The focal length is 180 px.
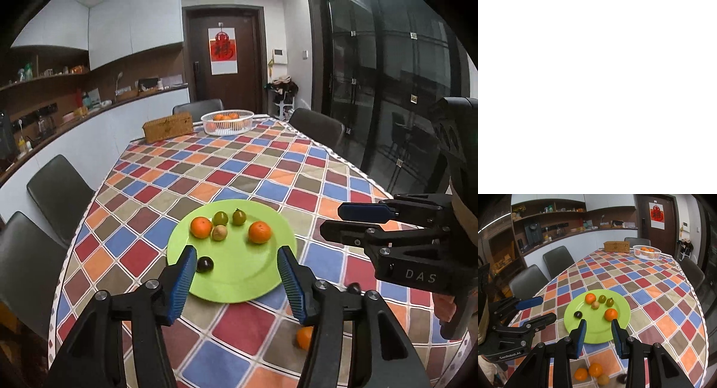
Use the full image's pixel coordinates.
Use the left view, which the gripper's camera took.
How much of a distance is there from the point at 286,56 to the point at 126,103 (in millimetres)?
1954

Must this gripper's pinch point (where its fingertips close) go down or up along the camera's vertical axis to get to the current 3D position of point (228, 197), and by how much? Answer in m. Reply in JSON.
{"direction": "up", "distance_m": 0.048}

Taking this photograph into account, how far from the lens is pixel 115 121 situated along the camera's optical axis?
146.7 cm

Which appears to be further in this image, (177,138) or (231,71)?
(231,71)

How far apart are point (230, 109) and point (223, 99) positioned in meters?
0.154

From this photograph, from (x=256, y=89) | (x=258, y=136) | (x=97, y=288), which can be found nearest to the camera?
(x=97, y=288)

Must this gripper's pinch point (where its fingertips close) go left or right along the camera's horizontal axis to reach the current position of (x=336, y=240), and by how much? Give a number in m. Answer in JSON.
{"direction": "right", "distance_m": 0.080}

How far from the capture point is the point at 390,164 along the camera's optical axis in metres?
1.031

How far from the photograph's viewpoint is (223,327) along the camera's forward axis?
20.9cm

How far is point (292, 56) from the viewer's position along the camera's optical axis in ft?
5.373

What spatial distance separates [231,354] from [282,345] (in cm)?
6.8

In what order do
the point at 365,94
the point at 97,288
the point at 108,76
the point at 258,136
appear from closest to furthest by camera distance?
1. the point at 97,288
2. the point at 258,136
3. the point at 365,94
4. the point at 108,76

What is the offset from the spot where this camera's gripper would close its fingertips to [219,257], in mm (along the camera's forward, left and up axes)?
(169, 29, -58)

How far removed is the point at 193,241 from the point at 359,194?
0.429 m

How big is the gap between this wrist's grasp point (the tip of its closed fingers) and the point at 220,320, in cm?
15.7

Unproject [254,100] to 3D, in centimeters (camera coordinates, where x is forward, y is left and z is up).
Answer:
(222.2, -24.2, 139.6)

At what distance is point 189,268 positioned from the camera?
0.106 m

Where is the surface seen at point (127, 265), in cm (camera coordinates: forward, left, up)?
(29.1, 20.8, -11.9)

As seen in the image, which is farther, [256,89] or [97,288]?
[256,89]

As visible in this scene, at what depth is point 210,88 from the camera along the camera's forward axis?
6.487 feet

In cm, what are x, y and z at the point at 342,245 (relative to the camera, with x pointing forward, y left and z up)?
(29.9, -20.0, -8.0)

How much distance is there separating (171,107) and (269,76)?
4.167 feet

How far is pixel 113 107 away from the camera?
138.2 cm

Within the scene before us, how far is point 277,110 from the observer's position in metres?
2.023

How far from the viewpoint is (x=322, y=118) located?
68.5 cm

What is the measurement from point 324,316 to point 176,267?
8.0cm

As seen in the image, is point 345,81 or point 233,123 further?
point 345,81
